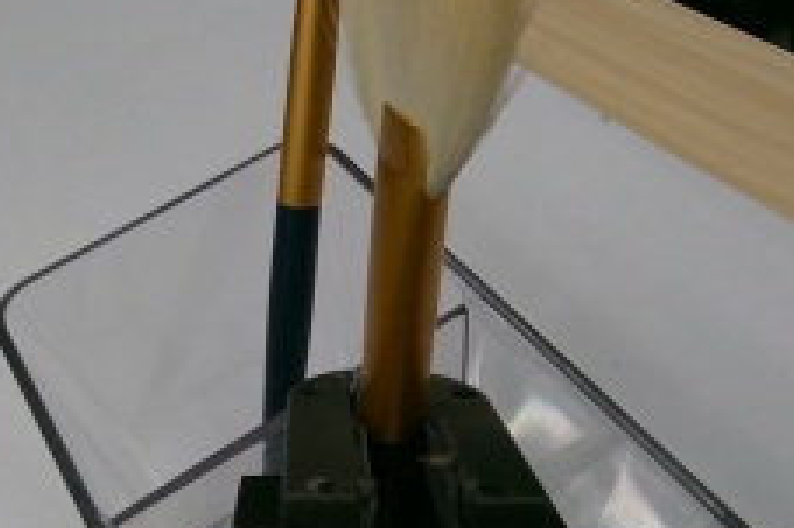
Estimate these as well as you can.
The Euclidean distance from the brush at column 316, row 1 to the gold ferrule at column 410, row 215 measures 2.9 centimeters.
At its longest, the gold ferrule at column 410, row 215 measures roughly 3.7 centimeters.
